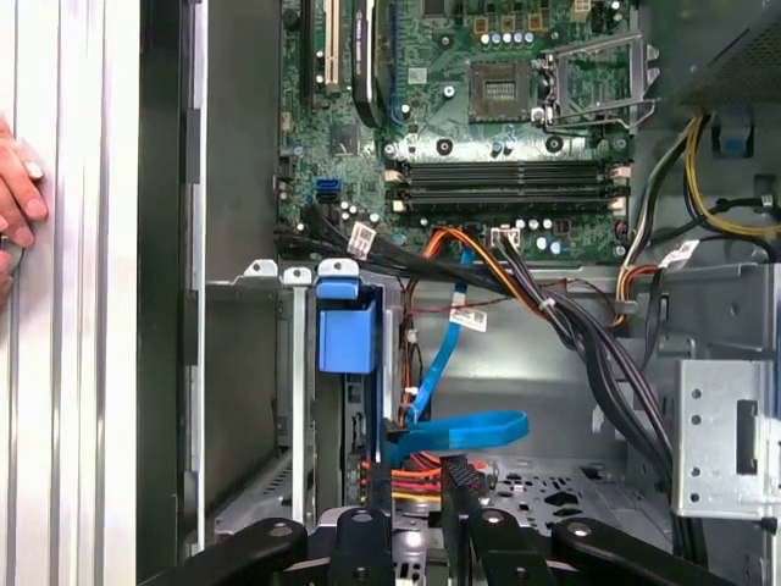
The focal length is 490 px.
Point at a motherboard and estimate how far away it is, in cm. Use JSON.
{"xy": [424, 121], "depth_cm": 34.6}
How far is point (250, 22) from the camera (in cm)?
30.0
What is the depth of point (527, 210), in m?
0.33
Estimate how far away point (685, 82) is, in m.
0.27
